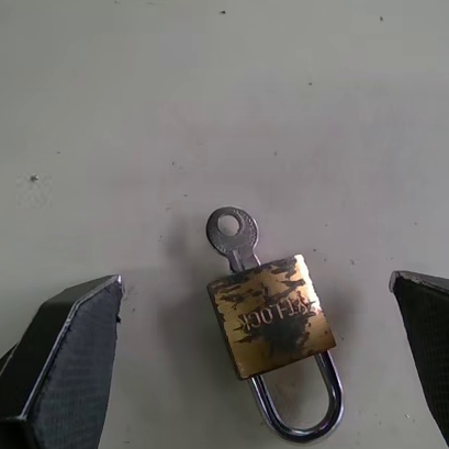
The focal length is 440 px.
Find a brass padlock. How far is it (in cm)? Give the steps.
Pixel: (274, 326)
Edge pixels: (230, 208), (317, 439)
Apparent size = sqrt((317 - 230)^2 + (439 - 208)^2) = 247 px
Physical size: about 5.8 cm
Depth = focal length * physical size / apparent size = 440 * 5.8 / 247 = 10.3 cm
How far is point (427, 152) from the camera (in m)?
0.130
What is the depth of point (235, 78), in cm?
12.5
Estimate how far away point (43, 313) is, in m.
0.073
